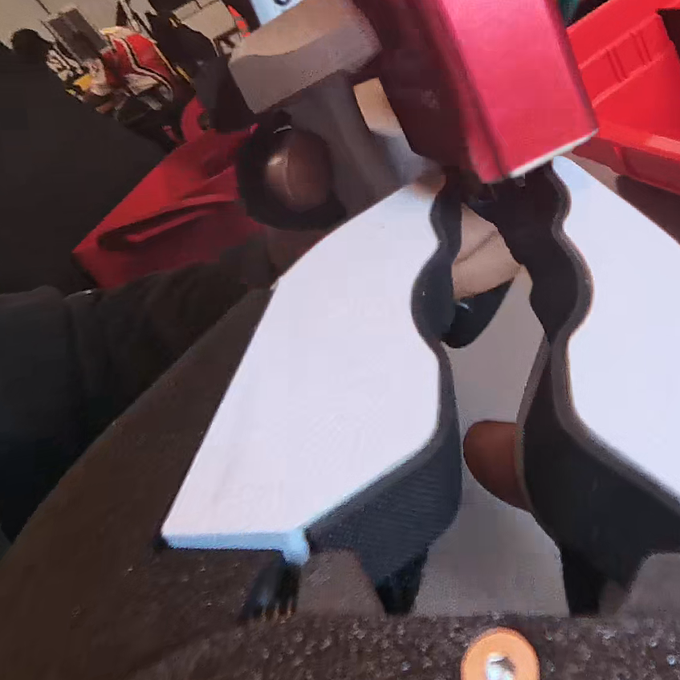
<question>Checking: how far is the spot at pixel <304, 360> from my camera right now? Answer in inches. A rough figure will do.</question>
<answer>It's roughly 3 in from the lens.</answer>
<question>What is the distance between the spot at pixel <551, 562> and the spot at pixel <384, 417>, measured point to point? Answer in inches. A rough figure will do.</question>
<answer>Approximately 8 in.</answer>
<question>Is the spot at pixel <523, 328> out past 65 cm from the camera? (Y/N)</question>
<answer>N.</answer>
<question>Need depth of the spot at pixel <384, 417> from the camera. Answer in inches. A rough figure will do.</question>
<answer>Looks like 3 in.</answer>
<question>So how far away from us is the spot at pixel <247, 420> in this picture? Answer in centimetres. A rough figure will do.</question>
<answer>Its depth is about 8 cm.</answer>
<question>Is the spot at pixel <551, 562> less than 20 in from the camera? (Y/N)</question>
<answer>Y.</answer>
